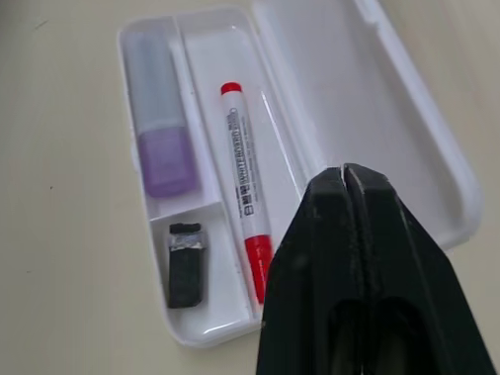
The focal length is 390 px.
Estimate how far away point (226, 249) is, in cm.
20.9
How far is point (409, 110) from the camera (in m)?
0.144
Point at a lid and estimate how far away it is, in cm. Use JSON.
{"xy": [354, 98], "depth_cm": 18.1}
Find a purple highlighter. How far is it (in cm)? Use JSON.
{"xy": [165, 148], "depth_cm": 21.2}
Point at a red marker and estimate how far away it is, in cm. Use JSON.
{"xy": [255, 225], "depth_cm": 20.5}
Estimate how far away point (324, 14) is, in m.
0.192
